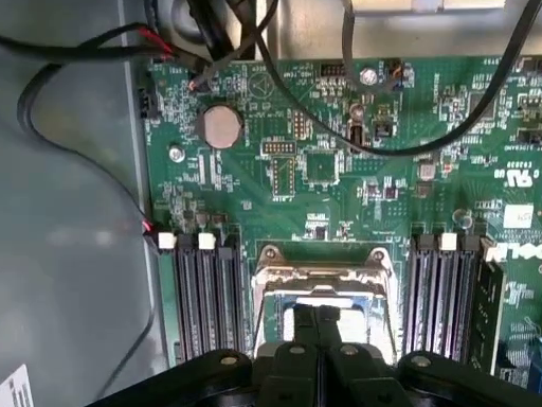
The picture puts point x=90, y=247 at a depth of 172 mm.
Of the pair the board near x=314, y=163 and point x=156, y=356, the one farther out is point x=156, y=356.
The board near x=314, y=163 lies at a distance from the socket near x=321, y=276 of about 59 mm.
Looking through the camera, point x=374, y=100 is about 195 mm away.
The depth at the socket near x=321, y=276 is 218 mm.
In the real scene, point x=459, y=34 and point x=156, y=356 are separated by 235 mm, point to point.
